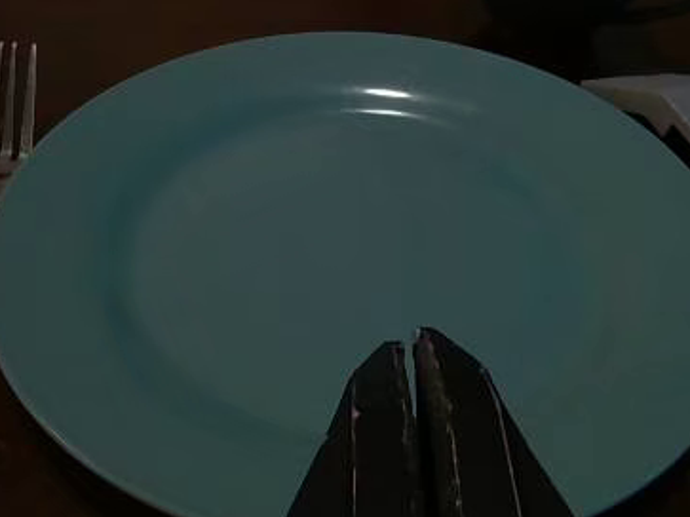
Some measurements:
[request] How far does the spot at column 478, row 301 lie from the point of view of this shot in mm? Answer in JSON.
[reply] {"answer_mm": 218}
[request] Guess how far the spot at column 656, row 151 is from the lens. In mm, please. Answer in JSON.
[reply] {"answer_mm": 251}
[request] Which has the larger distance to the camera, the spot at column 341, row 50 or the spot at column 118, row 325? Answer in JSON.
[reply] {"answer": "spot at column 341, row 50"}
